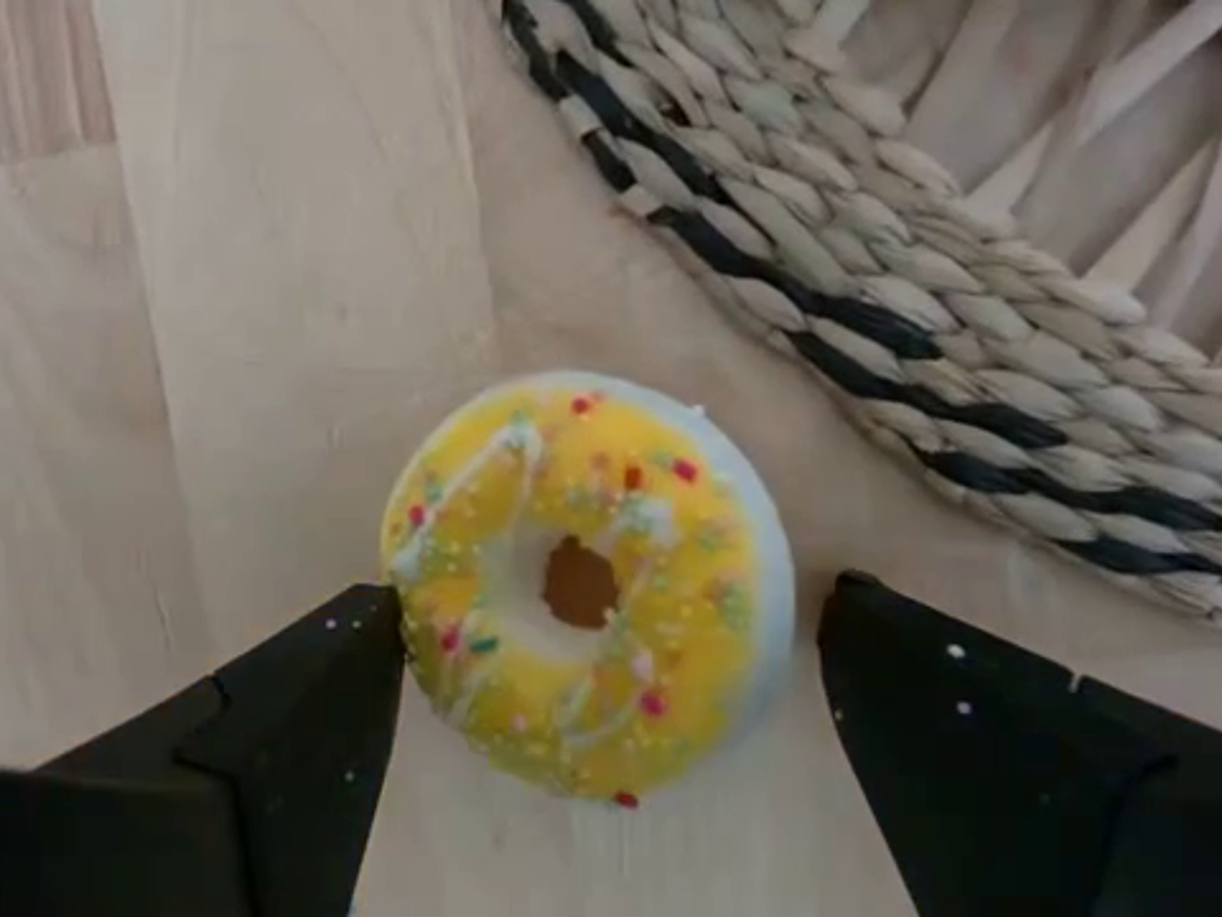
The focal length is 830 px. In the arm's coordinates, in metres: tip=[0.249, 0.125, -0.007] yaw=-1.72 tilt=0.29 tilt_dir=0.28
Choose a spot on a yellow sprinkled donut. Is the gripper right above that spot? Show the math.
Yellow sprinkled donut: pixel (581, 584)
Where the gripper would land: (614, 604)
Gap right in the image ≈ -0.003 m
Gap up in the image ≈ 0.007 m
Image right, in the arm's axes = (cos(yaw), sin(yaw)) = (cos(-1.72), sin(-1.72)) = (-0.149, -0.989)
Image up, in the arm's axes = (-sin(yaw), cos(yaw)) = (0.989, -0.149)
Move = gap right × image right + gap up × image up = -0.003 × (-0.149, -0.989) + 0.007 × (0.989, -0.149) = (0.007, 0.002) m
Target = tip + move = (0.249, 0.125) + (0.007, 0.002) = (0.256, 0.127) m
Distance to move = √(0.007² + 0.002²) = 0.007 m
Lined up (within 0.02 m)? 0.007 < 0.02, so yes
